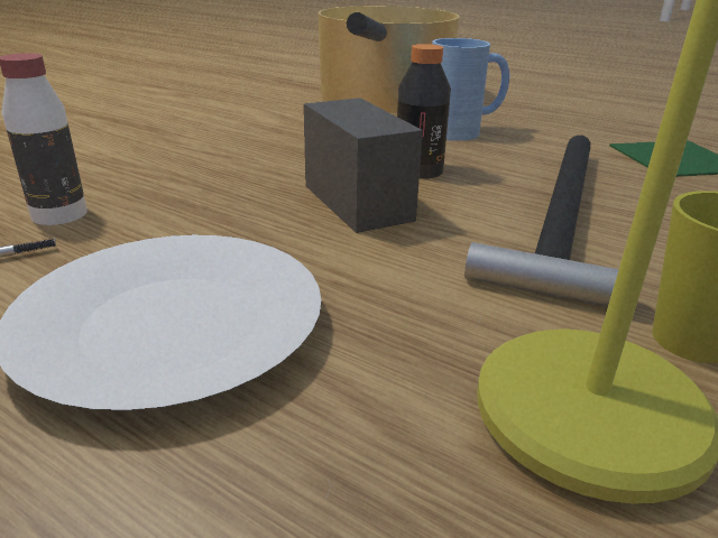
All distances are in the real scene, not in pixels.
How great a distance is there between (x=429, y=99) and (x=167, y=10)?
1463 millimetres

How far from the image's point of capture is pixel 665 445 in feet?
0.898

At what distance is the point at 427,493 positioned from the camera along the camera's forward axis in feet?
0.885

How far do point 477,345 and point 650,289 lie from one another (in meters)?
0.152

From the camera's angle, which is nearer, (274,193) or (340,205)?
(340,205)

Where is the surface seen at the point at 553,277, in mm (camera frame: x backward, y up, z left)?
(-402, -6, -130)

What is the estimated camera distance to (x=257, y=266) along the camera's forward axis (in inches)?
16.59

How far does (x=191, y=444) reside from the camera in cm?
29.2

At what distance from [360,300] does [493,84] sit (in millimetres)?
702

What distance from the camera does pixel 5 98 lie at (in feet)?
1.502

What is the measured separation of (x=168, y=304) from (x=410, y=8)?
28.27 inches

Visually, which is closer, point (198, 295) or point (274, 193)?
point (198, 295)

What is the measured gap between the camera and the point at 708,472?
0.268 m

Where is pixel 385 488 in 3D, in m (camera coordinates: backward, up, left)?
(-0.272, -0.099, -0.012)

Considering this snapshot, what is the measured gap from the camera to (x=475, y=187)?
592 mm

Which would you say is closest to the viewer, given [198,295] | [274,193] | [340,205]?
[198,295]

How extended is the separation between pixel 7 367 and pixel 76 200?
229mm

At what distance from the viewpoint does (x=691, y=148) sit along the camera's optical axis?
0.706m

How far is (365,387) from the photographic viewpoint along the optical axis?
0.331 meters

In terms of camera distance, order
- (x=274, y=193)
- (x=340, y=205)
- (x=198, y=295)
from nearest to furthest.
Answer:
(x=198, y=295) < (x=340, y=205) < (x=274, y=193)

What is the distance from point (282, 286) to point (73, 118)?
53.3 centimetres

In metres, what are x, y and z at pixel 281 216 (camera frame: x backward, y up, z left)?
(-0.523, 0.045, 0.068)
